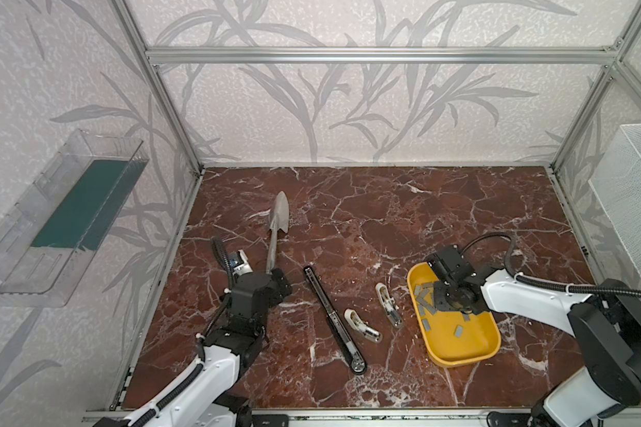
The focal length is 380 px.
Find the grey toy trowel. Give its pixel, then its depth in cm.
(280, 219), 107.4 cm
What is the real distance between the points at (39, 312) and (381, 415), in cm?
67.7
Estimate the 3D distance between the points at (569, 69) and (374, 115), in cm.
54.4
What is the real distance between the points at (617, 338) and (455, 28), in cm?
76.6
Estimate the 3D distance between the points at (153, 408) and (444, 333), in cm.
61.6
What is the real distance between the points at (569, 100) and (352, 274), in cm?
79.9
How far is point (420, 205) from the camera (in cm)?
114.4
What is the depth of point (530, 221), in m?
1.102
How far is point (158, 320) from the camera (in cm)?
91.0
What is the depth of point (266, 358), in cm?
85.4
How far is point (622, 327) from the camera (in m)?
0.508
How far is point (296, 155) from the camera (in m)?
1.250
